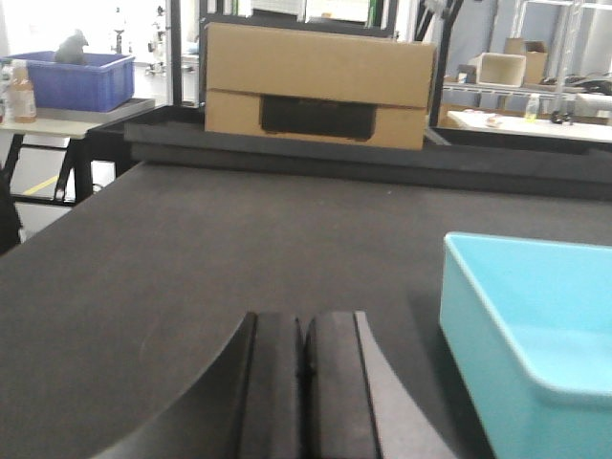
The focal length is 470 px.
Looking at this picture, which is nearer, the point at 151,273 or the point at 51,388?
the point at 51,388

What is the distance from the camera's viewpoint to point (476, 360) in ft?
1.268

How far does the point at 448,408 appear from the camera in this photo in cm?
38.9

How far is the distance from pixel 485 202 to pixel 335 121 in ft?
1.110

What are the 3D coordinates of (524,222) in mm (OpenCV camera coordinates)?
(402, 22, 838)

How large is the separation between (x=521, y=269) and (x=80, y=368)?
432mm

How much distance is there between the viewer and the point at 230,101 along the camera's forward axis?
0.965 m

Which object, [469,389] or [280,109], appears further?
[280,109]

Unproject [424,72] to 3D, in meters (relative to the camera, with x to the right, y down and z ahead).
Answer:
(0.259, -0.278, 0.961)

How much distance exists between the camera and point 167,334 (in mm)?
457

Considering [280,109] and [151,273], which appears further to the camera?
[280,109]

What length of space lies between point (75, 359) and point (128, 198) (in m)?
0.425

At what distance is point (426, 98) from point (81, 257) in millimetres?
721

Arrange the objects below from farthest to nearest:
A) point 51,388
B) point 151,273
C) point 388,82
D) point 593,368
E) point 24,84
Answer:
point 24,84
point 388,82
point 151,273
point 593,368
point 51,388

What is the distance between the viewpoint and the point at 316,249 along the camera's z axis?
2.173 ft

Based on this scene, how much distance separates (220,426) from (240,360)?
18 mm

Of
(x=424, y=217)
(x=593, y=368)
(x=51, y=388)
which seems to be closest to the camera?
(x=51, y=388)

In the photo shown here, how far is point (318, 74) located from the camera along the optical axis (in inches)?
37.49

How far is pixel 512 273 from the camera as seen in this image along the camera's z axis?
1.626 ft

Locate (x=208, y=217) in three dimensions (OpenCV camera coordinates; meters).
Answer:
(-0.137, 0.013, 0.743)

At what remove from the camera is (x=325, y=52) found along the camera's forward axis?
37.11 inches

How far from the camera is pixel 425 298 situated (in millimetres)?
555

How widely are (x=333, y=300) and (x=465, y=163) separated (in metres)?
0.577
